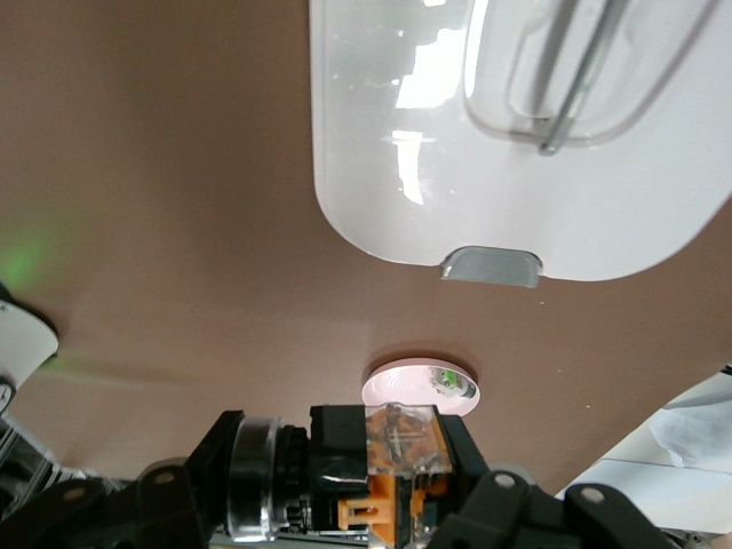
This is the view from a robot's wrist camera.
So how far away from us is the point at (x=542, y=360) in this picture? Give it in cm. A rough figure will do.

64 cm

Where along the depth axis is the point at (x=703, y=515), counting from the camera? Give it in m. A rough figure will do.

1.11 m

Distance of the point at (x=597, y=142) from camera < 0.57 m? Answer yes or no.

Yes

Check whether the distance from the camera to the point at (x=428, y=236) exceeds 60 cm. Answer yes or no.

No

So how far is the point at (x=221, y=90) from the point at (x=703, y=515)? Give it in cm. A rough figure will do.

143 cm

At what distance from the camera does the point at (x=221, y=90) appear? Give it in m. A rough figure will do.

0.37 m

